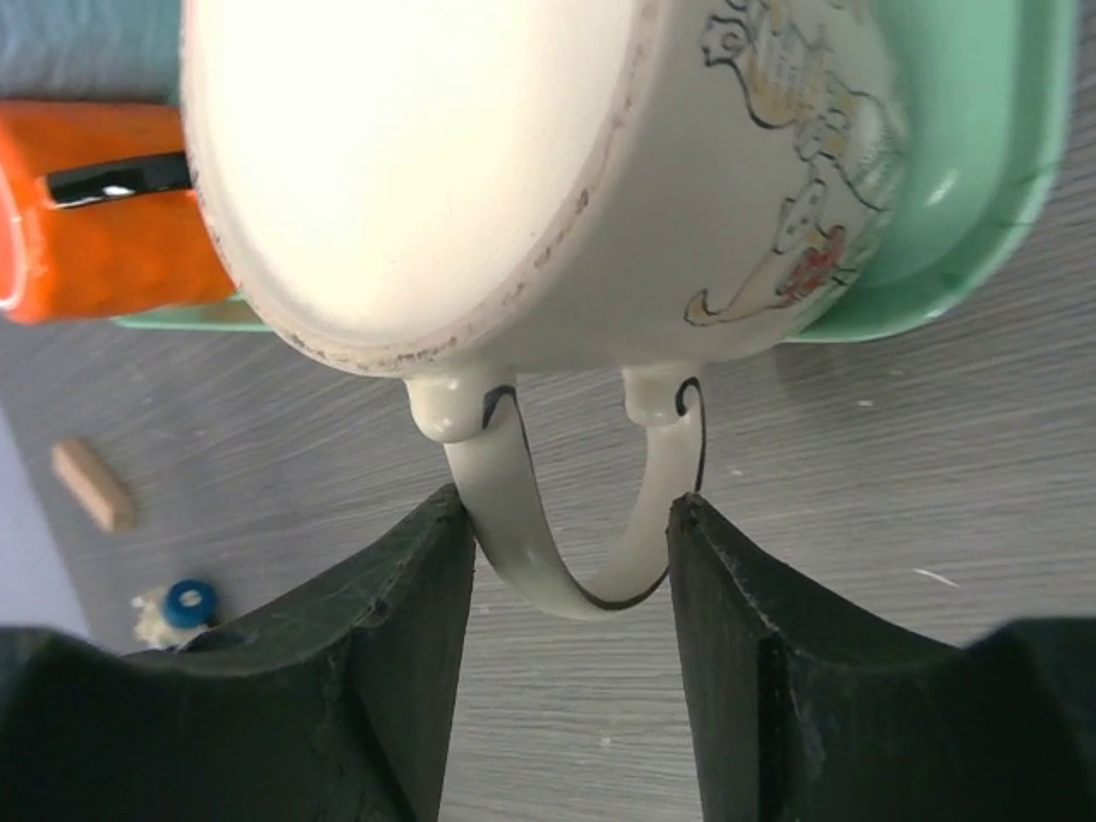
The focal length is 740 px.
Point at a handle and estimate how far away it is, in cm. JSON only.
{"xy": [464, 406], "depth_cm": 11.5}
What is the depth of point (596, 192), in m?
0.087
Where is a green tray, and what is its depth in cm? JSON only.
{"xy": [985, 50], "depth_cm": 15.9}
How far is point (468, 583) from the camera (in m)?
0.136
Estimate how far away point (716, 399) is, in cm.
22.2
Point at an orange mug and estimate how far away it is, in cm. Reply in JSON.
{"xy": [77, 230], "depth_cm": 26.8}
